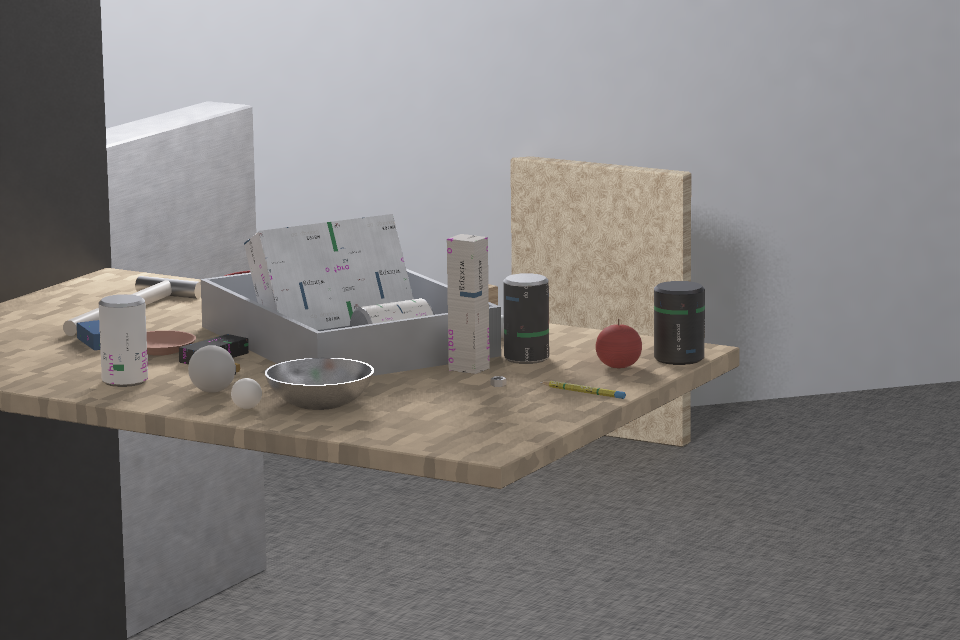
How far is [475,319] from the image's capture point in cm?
459.1

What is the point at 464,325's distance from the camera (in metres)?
4.601

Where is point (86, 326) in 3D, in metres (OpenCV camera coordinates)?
(-0.592, 0.010, 4.815)

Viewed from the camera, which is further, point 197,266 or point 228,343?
point 197,266

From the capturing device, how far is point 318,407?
441.8 cm

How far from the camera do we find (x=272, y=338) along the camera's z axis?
4.686m

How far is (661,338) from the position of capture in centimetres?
464.5

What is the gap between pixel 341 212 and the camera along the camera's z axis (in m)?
7.311

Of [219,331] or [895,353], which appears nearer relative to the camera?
[219,331]

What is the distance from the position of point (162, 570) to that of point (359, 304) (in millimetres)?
1548

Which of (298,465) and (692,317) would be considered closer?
(692,317)

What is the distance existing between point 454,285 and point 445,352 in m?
0.117

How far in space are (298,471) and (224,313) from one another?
2390 mm

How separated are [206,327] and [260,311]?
0.680 feet

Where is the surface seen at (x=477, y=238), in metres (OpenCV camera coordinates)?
(-0.004, -0.117, 4.585)

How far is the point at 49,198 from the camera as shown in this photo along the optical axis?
5.157m

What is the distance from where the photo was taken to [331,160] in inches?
286.47
